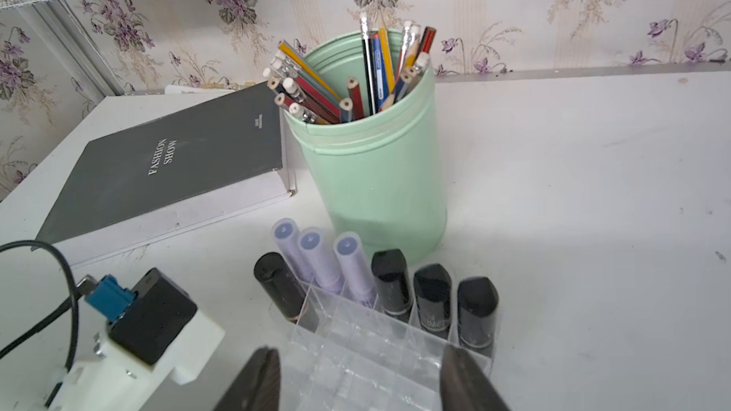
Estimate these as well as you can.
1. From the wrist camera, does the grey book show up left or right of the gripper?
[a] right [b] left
b
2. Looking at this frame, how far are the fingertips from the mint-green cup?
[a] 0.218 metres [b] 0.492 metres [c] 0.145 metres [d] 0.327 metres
c
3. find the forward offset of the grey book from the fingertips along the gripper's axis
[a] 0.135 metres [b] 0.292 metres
b
